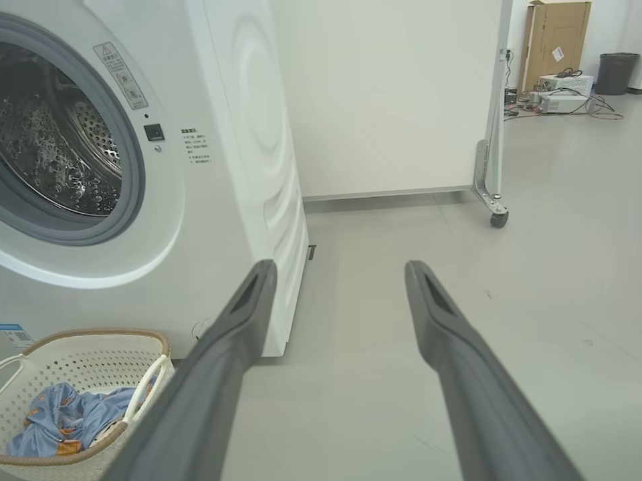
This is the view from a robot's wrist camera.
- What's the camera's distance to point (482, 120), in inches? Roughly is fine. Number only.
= 41
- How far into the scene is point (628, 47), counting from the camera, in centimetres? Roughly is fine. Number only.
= 237
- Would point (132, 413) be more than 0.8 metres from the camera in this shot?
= no
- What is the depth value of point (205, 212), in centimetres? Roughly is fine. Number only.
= 49
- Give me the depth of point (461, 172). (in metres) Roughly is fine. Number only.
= 1.11
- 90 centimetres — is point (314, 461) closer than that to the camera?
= yes
